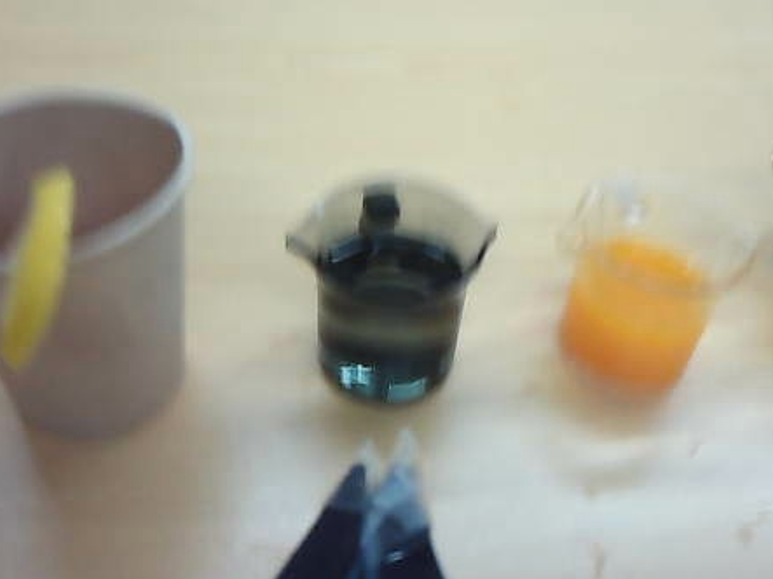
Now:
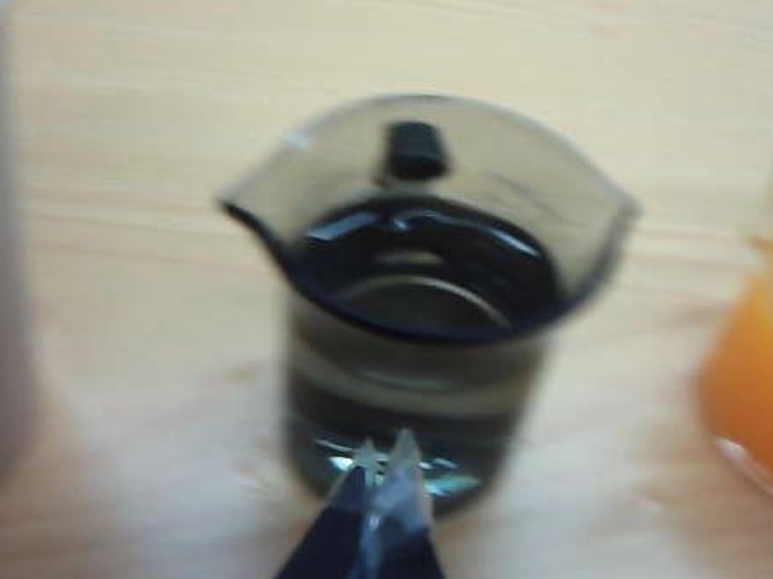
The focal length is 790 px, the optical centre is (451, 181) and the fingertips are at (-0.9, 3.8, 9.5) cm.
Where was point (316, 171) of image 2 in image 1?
[331, 222]
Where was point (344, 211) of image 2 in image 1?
[346, 244]
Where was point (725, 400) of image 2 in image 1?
[569, 334]
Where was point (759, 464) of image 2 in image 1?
[591, 367]
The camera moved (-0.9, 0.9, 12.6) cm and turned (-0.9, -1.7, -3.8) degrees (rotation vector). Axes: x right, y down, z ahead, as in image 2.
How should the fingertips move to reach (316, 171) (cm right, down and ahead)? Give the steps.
In image 1: (331, 222)
Lens distortion: small
With the camera's turn undone = (331, 222) rotated by (0.9, 1.7, 3.8) degrees = (353, 202)
Parallax in x = 353 - 316 = 37 px
Pixels from centre = 353 - 451 = -98 px
Depth = (focal length * move right - pixels from centre * move ahead) / parallax = (790 * (-0.9) - (-98) * 12.6) / 37 = (-711 - (-1234.8)) / 37 = 523.8 / 37 = 14.2 cm
Right of the camera = (x - centre x) * depth / focal length = (316 - 451) * 14.2 / 790 = -2.4 cm
Down from the camera = (y - centre y) * depth / focal length = (171 - 181) * 14.2 / 790 = -0.2 cm
Offset = (right, down, depth) - fingertips = (-2.4, -0.2, 14.2) - (-0.9, 3.8, 9.5) = (-1.5, -4.0, 4.7) cm
Would the fingertips close on that exact spot? no
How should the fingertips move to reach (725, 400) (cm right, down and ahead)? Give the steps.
In image 1: (569, 334)
Lens distortion: small
With the camera's turn undone = (569, 334) rotated by (0.9, 1.7, 3.8) degrees = (583, 330)
Parallax in x = 583 - 725 = -142 px
Pixels from centre = 583 - 451 = 132 px
Depth = (focal length * move right - pixels from centre * move ahead) / parallax = (790 * (-0.9) - 132 * 12.6) / (-142) = (-711 - 1663.2) / (-142) = -2374.2 / (-142) = 16.7 cm
Right of the camera = (x - centre x) * depth / focal length = (725 - 451) * 16.7 / 790 = 5.8 cm
Down from the camera = (y - centre y) * depth / focal length = (400 - 181) * 16.7 / 790 = 4.6 cm
Offset = (right, down, depth) - fingertips = (5.8, 4.6, 16.7) - (-0.9, 3.8, 9.5) = (6.7, 0.8, 7.2) cm
Would the fingertips close on that exact spot? no
